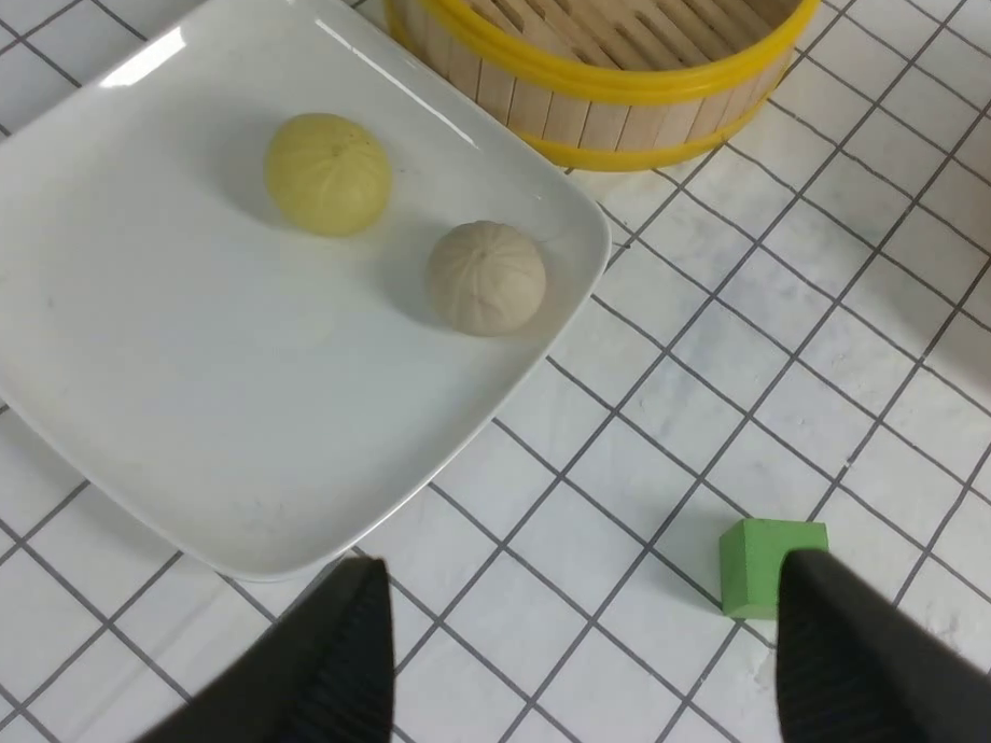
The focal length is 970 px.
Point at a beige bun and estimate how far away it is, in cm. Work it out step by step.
Position in the image: (486, 278)
Edge pixels: (428, 266), (545, 292)
Apparent size = sqrt((545 - 428)**2 + (292 - 266)**2) = 120 px
True size ~ 5.1 cm
Depth = focal length * true size / apparent size = 970 * 5.1 / 120 = 41.2 cm
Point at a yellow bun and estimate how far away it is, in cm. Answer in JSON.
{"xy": [326, 173], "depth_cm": 41.5}
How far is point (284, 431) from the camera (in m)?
0.410
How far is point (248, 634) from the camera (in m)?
0.380
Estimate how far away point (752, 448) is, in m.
0.439
